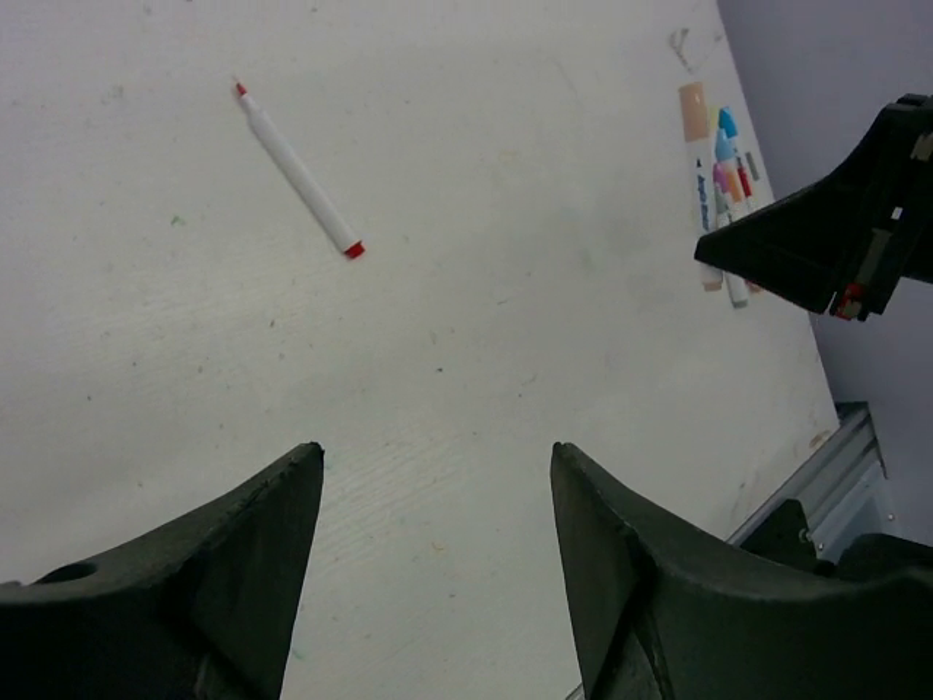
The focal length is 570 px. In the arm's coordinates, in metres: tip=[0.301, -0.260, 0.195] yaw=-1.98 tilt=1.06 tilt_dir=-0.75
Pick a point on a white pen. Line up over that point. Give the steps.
White pen: pixel (270, 137)
Spot straight below the gripper: (278, 437)
Gap right in the picture ≈ -0.013 m
Gap up in the picture ≈ 0.166 m
Picture right, in the arm's axes = (cos(yaw), sin(yaw)) = (cos(-1.98), sin(-1.98)) = (-0.398, -0.917)
Picture up, in the arm's axes = (-sin(yaw), cos(yaw)) = (0.917, -0.398)
Move = gap right × picture right + gap up × picture up = -0.013 × (-0.398, -0.917) + 0.166 × (0.917, -0.398) = (0.157, -0.054) m
Target = tip + move = (0.301, -0.260) + (0.157, -0.054) = (0.458, -0.314) m
Length of the move = √(0.157² + (-0.054)²) = 0.166 m
Lined up before moving (within 0.02 m)? 0.166 ≥ 0.02, so no
